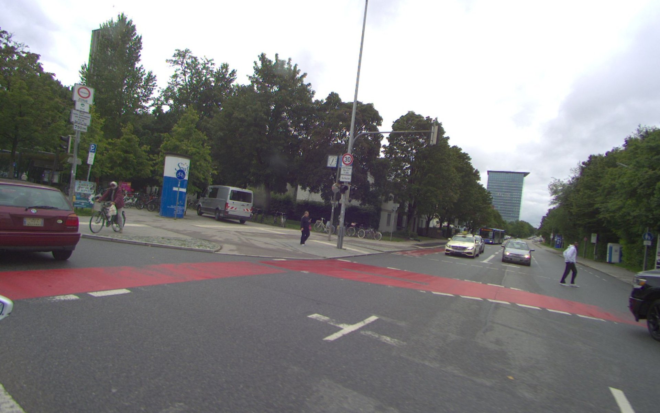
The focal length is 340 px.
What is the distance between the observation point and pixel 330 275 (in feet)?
29.7

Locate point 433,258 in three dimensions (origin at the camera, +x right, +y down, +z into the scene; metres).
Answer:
(5.60, 2.26, 18.52)

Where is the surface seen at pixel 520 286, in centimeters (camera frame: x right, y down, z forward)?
(636, 229, 1141)

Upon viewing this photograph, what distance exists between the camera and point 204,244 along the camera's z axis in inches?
470

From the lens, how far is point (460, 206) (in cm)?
4976

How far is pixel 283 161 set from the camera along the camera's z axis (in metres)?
34.6

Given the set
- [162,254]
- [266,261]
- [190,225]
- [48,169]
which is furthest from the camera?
[48,169]

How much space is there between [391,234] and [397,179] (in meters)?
5.69

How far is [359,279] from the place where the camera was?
901 cm

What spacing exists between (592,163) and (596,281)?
128 feet

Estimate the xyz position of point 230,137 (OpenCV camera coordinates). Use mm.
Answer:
(-10003, -7484, 33595)

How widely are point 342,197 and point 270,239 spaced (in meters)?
14.7

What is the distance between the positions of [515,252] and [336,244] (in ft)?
37.4

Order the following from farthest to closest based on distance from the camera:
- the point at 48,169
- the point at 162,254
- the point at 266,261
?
the point at 48,169
the point at 266,261
the point at 162,254

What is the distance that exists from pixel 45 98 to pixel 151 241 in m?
17.3

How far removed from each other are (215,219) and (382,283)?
1779 centimetres

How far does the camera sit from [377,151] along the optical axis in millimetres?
31014

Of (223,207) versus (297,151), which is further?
(297,151)

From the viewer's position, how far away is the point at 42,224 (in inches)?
218

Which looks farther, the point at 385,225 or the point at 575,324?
the point at 385,225

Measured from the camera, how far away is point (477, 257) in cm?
2302

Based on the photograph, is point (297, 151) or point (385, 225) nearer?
point (297, 151)

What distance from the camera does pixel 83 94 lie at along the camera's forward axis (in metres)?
12.0
